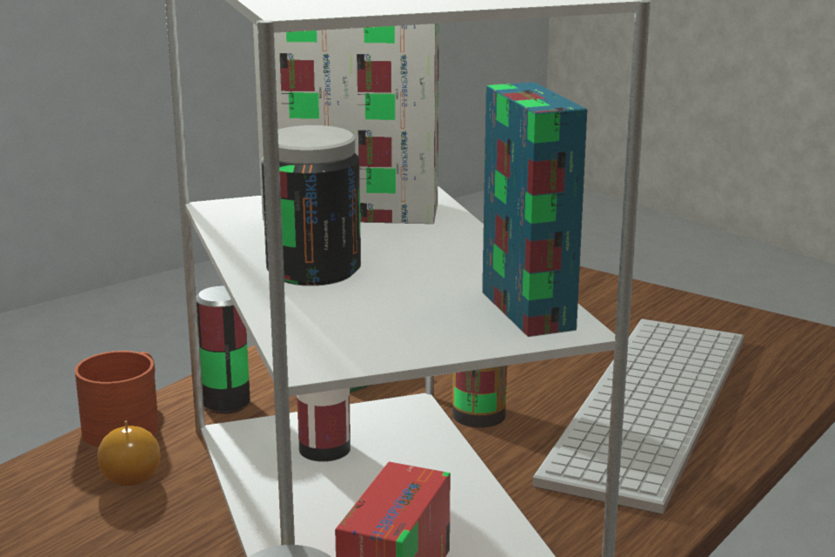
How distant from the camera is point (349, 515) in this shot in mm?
1031

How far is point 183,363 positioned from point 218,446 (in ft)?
7.293

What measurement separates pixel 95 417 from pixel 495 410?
1.384ft

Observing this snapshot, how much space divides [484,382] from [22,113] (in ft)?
8.921

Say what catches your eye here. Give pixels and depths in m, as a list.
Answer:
- keyboard [654,417]: 1.347 m
- box [399,515]: 1.031 m

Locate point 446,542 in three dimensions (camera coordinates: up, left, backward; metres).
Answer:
(-0.233, -0.026, -1.113)

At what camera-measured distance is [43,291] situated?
389.5 centimetres

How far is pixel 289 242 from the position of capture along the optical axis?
103.0 cm

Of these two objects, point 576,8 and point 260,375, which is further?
point 260,375

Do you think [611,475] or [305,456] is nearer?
[611,475]

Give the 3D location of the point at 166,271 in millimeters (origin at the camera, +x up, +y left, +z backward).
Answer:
(24, 829, -4162)

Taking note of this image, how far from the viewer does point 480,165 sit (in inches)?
195.18

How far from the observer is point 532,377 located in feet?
4.854

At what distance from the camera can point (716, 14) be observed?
14.291 feet

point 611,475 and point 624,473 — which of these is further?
point 624,473

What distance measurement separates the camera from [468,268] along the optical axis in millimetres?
1085

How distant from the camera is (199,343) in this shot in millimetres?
1372

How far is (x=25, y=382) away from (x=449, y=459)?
2.355 metres
